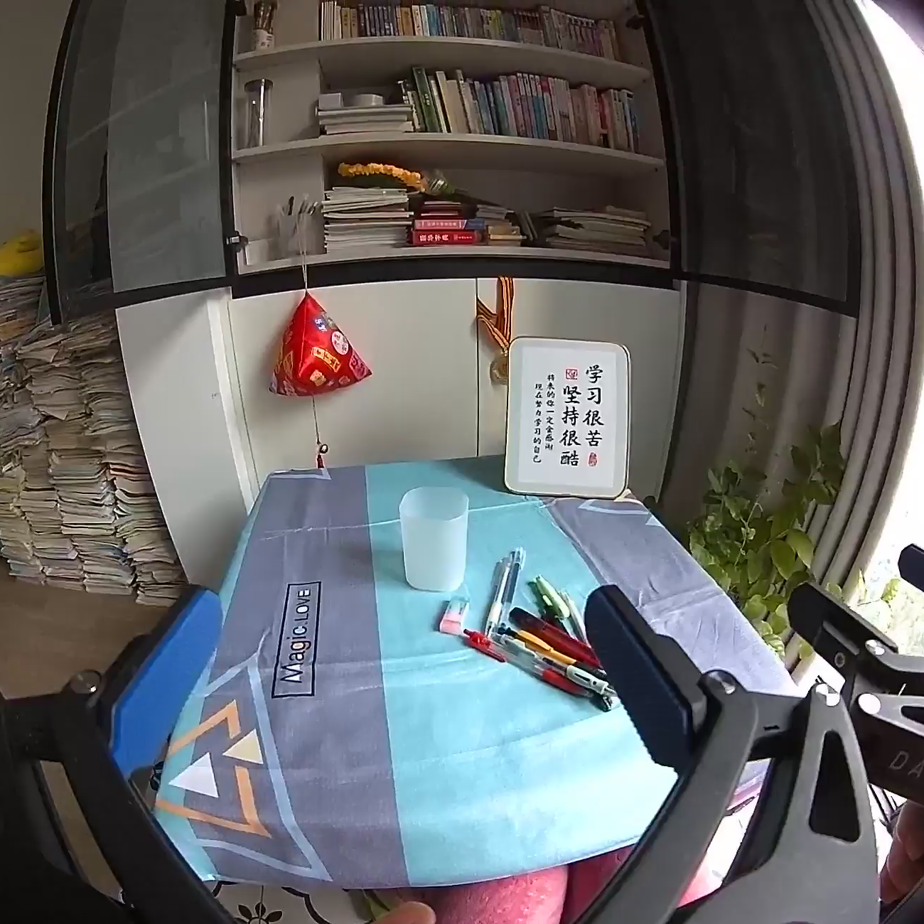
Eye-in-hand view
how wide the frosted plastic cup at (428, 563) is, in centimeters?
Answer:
6.6 centimeters
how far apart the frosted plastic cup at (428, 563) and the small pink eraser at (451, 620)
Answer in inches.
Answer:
2.7 inches
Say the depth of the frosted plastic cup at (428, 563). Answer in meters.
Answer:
0.451 meters
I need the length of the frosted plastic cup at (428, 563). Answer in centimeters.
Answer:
11.4 centimeters
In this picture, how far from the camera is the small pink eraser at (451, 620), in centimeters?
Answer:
41.0 centimeters
